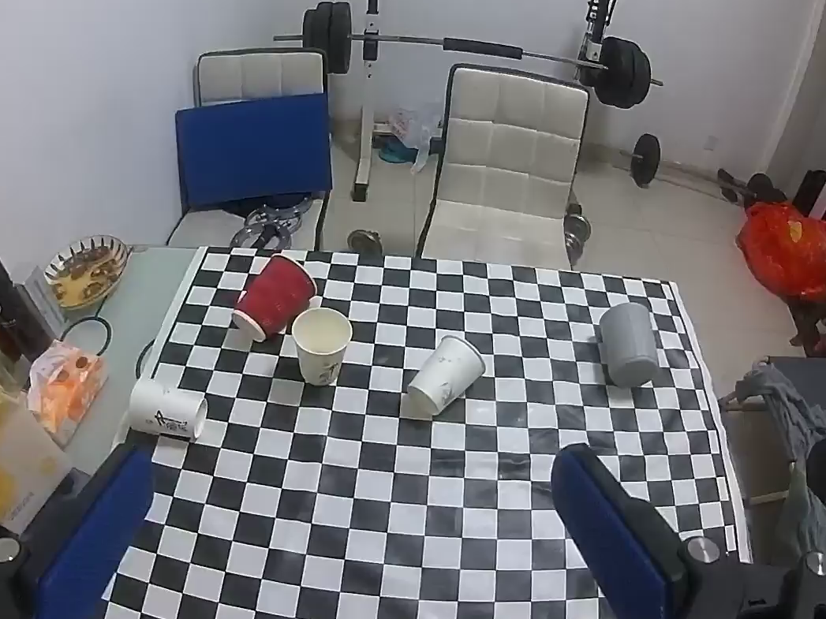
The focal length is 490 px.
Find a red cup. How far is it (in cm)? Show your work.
Position in the image: (278, 294)
Endpoints: (243, 332), (303, 267)
Size in pixels = sqrt((303 - 243)**2 + (332 - 267)**2) = 88 px
Real size ~ 12.6 cm
Depth = focal length * real size / size in pixels = 490 * 12.6 / 88 = 70.2 cm
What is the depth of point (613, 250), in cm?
193.4
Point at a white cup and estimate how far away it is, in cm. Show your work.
Position in the image: (454, 366)
Endpoints: (412, 407), (473, 346)
Size in pixels = sqrt((473 - 412)**2 + (407 - 346)**2) = 86 px
Real size ~ 11.1 cm
Depth = focal length * real size / size in pixels = 490 * 11.1 / 86 = 63.2 cm
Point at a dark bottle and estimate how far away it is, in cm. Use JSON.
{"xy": [20, 319], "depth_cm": 57.4}
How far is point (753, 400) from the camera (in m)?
1.366
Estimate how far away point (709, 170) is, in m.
2.351
